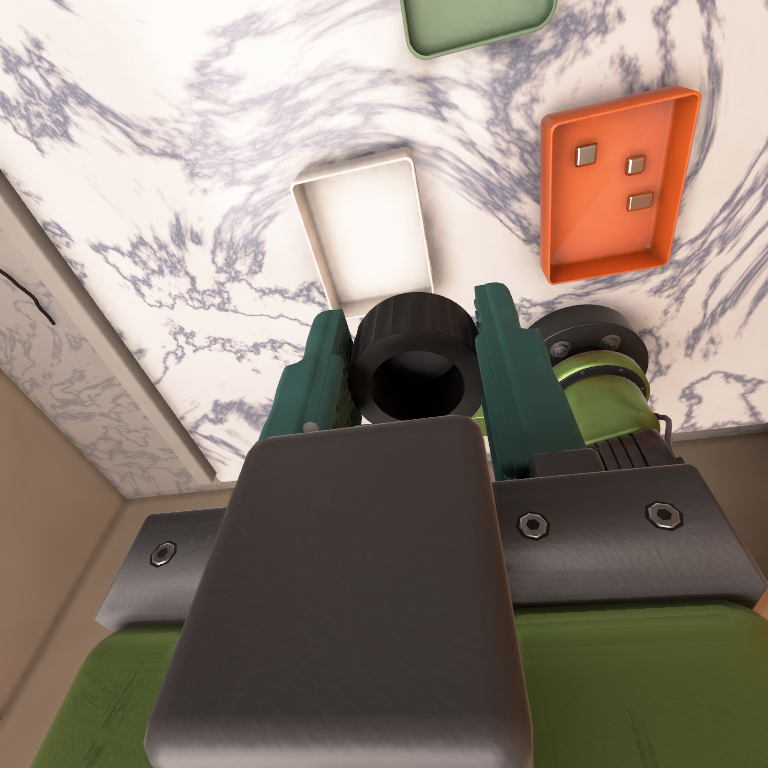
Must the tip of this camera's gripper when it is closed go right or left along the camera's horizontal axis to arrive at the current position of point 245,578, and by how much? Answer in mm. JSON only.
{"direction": "left", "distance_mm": 24}

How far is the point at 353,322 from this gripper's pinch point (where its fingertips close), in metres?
0.469

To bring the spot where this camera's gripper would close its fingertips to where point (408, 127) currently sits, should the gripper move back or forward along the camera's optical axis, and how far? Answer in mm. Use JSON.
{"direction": "forward", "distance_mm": 305}

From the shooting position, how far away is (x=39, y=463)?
6.033 feet

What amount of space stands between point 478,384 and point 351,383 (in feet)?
0.131

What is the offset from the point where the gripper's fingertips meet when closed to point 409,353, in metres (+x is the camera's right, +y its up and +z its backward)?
(-0.001, -0.008, -0.004)

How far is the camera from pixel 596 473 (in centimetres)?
7.0

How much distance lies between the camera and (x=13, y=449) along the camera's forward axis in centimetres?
174.2

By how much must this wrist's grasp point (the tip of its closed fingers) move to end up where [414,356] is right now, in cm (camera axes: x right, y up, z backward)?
(0.1, -0.9, -0.4)

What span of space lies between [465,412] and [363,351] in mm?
41

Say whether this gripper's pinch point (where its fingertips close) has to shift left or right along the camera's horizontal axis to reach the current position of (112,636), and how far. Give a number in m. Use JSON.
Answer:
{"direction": "left", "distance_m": 0.051}

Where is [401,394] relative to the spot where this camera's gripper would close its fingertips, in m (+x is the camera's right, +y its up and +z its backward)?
(-0.004, -0.022, -0.005)

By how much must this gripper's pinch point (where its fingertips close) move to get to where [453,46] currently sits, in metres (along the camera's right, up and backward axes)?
(0.053, 0.291, -0.254)

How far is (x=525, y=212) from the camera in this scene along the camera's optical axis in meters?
0.512

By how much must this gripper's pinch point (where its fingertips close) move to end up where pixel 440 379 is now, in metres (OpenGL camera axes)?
(0.010, -0.017, -0.008)

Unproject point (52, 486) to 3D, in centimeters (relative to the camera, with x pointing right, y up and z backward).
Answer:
(-139.6, -43.2, -188.1)

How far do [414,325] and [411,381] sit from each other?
42 mm

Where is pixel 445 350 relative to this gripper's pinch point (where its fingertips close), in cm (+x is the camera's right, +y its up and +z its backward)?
(0.8, -0.9, 2.5)

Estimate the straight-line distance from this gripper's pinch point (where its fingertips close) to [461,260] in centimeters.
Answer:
42.7

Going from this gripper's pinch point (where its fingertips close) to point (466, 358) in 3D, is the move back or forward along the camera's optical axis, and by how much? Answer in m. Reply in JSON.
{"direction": "back", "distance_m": 0.023}
